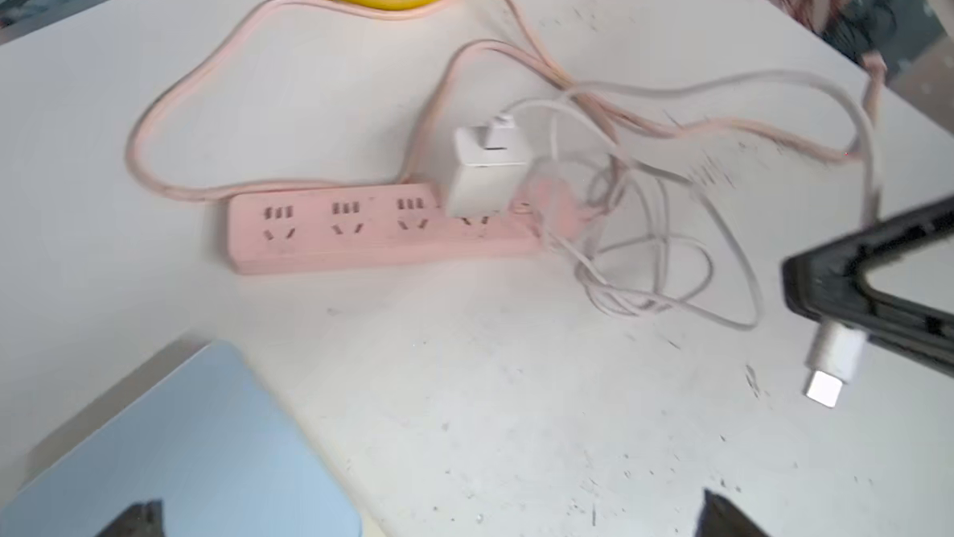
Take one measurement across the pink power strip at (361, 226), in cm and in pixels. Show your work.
Actual size: about 23.6 cm
Edge pixels: (226, 235), (582, 214)
Size in the image = sqrt((582 - 226)^2 + (235 - 214)^2) = 357 px
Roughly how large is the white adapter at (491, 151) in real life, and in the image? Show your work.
Actual size: about 6.6 cm
Edge pixels: (481, 216), (498, 115)
Size in the image = sqrt((498 - 481)^2 + (216 - 115)^2) = 102 px
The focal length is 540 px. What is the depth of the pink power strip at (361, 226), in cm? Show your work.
Depth = focal length * actual size / size in the image = 540 * 23.6 / 357 = 35.7 cm
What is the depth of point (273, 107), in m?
0.413
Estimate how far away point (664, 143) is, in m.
0.453
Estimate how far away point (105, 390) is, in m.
0.307
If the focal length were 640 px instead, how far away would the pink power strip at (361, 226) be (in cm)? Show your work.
Depth = focal length * actual size / size in the image = 640 * 23.6 / 357 = 42.3 cm
